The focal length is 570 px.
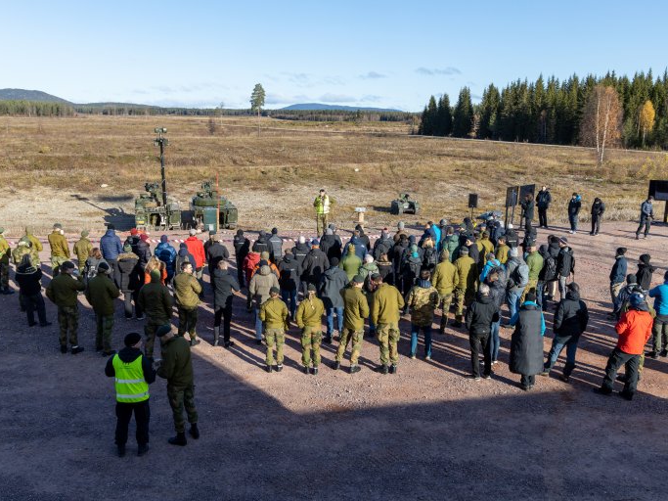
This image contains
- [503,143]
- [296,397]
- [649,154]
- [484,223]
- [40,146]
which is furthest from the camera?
[503,143]

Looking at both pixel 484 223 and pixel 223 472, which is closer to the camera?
pixel 223 472

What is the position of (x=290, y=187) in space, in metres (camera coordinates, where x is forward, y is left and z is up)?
(36.02, 2.72, 3.97)

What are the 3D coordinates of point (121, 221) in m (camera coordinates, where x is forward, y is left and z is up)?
(25.57, 9.54, 1.30)

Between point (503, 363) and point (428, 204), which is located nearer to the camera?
point (503, 363)

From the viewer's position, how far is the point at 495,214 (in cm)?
1930

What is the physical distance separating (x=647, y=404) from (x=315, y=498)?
5384mm

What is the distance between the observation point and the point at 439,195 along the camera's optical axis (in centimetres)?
3603

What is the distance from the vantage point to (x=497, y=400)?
28.5ft

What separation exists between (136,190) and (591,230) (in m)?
24.8

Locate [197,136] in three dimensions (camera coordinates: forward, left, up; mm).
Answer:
(71762, 17239, 14338)

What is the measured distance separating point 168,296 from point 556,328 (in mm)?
6306

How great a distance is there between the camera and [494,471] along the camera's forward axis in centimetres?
695

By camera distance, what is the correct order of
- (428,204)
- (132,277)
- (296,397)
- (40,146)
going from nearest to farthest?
(296,397) < (132,277) < (428,204) < (40,146)

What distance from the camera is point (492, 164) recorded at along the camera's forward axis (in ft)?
156

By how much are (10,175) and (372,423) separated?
34843 millimetres

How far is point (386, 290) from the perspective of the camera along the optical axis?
9.13m

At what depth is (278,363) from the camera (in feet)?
31.0

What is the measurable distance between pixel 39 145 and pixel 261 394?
51.8 meters

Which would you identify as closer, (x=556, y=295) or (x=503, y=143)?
(x=556, y=295)

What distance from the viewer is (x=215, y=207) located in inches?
903

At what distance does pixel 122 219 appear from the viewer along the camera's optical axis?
85.6ft

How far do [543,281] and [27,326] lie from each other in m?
10.8
